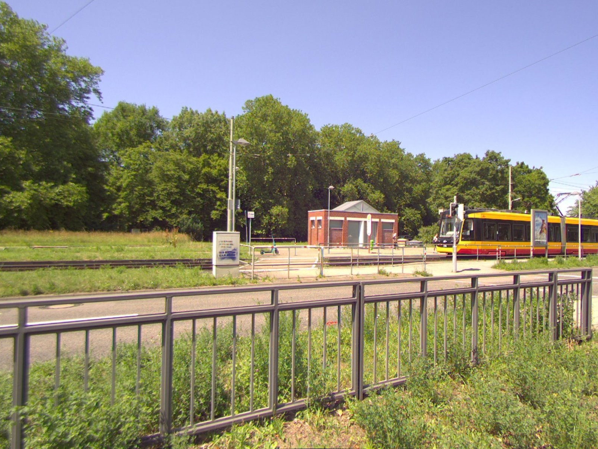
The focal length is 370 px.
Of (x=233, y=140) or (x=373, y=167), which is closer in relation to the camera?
(x=233, y=140)

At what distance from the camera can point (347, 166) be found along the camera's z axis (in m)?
68.2

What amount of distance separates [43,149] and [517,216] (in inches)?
1790

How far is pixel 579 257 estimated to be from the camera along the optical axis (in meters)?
20.7

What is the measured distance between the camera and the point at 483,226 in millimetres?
29203

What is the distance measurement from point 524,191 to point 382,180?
84.3 ft

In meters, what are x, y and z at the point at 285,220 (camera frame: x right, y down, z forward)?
(-2.03, -0.50, 57.09)

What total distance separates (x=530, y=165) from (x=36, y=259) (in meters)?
84.4

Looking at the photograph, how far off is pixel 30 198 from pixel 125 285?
108ft

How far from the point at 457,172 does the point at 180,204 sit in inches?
1696

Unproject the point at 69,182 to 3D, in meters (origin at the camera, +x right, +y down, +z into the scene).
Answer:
(-23.18, -4.13, 38.91)

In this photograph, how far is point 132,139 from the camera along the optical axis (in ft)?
208

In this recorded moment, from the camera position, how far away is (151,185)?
162ft

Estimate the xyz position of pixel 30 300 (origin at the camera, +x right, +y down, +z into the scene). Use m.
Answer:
(-5.80, 1.59, 8.35)

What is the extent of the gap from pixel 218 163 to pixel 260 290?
4543cm

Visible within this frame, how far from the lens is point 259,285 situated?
11.2m

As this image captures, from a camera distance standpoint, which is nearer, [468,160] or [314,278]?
[314,278]

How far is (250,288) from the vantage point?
1040 cm

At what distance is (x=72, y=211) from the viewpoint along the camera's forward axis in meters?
40.1

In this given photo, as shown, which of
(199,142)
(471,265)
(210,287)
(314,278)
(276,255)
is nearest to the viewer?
(210,287)

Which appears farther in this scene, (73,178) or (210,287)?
(73,178)

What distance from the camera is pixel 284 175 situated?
2234 inches

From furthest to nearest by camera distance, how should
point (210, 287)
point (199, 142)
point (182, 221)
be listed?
point (199, 142), point (182, 221), point (210, 287)
